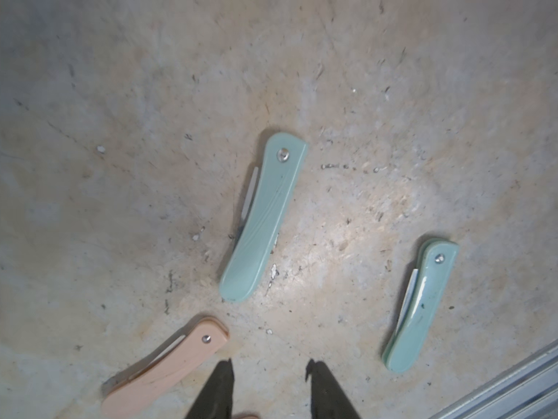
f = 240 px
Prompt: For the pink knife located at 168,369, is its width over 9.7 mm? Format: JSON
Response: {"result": true}

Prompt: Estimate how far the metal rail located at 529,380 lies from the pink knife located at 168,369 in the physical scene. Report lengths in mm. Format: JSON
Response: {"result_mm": 295}

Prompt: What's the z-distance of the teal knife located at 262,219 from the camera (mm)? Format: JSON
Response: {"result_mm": 138}

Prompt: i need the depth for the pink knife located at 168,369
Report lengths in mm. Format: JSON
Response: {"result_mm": 159}

